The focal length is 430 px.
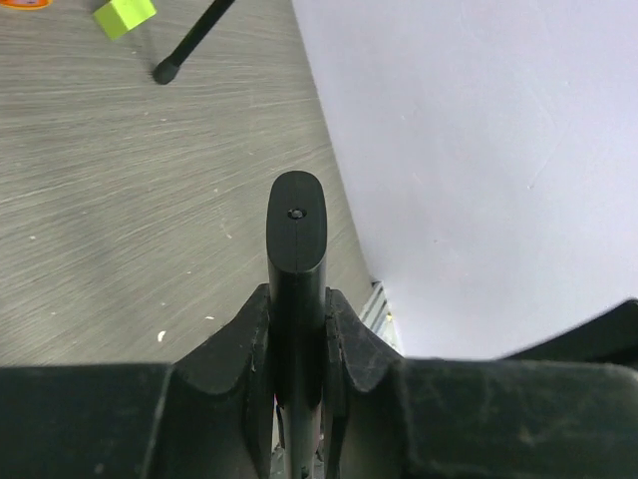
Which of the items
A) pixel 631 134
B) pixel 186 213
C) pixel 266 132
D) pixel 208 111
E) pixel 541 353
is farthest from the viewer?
pixel 631 134

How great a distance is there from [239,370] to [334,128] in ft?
2.495

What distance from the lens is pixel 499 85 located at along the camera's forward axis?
27.32 inches

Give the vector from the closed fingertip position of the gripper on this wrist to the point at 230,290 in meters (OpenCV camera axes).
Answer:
(-0.086, 0.036, 0.309)

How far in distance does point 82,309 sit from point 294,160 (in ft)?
1.320

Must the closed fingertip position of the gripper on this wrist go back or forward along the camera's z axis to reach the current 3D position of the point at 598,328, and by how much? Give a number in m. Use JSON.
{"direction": "forward", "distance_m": 0.071}

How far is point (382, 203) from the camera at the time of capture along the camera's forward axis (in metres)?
0.817

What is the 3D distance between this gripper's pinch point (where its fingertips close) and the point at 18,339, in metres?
0.218

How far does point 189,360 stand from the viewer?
0.082 metres

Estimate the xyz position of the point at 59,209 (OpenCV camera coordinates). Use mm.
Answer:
(-187, -22, 301)

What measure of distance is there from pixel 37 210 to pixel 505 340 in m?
0.795

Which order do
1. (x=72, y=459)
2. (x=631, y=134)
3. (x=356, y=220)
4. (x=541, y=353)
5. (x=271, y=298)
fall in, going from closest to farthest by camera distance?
1. (x=72, y=459)
2. (x=271, y=298)
3. (x=541, y=353)
4. (x=631, y=134)
5. (x=356, y=220)

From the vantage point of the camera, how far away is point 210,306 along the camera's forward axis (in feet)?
1.398

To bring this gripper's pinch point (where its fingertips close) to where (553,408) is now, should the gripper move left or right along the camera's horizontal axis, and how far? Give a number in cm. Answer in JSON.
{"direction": "right", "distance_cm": 2.6}

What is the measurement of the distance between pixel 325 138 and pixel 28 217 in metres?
0.557

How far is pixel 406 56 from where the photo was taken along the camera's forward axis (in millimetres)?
724

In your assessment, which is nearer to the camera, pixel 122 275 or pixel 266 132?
pixel 122 275

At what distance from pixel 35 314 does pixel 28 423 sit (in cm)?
29.6

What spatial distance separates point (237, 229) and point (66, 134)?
0.689 feet

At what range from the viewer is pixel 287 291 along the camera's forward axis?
0.325 ft

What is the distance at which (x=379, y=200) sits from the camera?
0.817 meters

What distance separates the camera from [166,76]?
1.329 ft

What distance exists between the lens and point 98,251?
0.324 meters

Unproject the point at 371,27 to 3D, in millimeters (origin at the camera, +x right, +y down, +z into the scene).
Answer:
(87, -357, 727)

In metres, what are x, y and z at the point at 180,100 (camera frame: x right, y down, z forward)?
(-0.143, -0.143, 0.437)

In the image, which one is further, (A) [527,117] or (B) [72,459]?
(A) [527,117]

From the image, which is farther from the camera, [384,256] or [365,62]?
[384,256]
